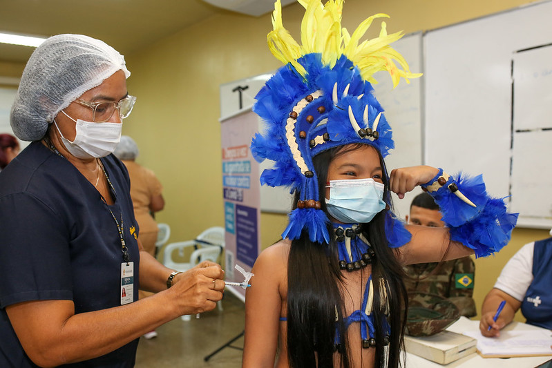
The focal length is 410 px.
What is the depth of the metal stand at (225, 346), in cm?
356.8
